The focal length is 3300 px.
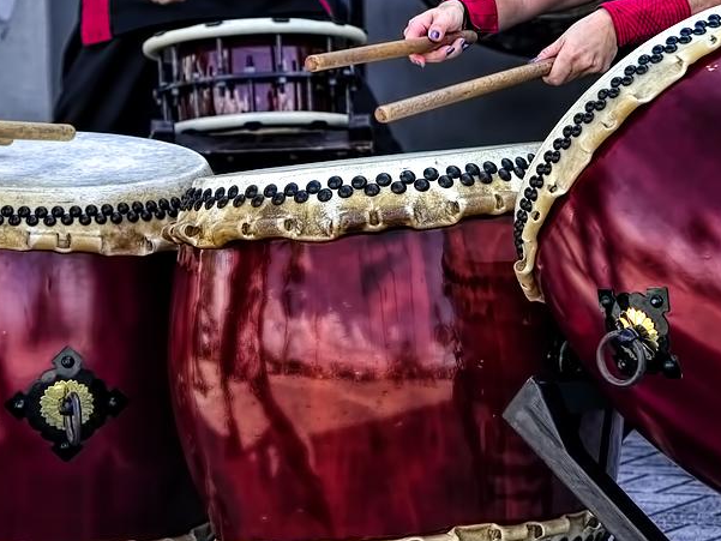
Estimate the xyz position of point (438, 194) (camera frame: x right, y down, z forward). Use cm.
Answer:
(10, -10, 442)

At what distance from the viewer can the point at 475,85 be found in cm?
437

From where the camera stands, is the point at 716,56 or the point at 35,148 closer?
the point at 716,56

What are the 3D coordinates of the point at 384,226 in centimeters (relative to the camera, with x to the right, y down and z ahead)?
(3, -6, 439)

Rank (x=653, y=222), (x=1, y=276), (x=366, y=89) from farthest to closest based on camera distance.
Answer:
(x=366, y=89), (x=1, y=276), (x=653, y=222)

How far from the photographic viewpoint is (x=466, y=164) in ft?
14.7

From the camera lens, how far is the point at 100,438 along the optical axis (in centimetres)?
501

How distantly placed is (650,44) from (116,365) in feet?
4.35

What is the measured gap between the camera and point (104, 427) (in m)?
5.01

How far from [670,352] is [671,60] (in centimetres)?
35

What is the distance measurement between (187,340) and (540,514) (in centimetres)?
56

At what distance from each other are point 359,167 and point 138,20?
3131 mm

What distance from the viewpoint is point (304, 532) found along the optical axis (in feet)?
14.8

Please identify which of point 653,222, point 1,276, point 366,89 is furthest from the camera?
point 366,89

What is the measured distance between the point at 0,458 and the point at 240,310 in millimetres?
627

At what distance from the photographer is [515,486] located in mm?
4483

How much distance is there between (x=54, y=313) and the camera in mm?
4932

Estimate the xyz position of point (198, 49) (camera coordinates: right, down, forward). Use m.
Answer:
(-0.33, -0.45, 6.72)

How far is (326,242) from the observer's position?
174 inches

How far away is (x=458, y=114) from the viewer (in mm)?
10892

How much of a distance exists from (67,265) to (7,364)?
0.58 feet

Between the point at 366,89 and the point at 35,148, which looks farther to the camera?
the point at 366,89

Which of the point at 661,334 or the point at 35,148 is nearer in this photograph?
the point at 661,334
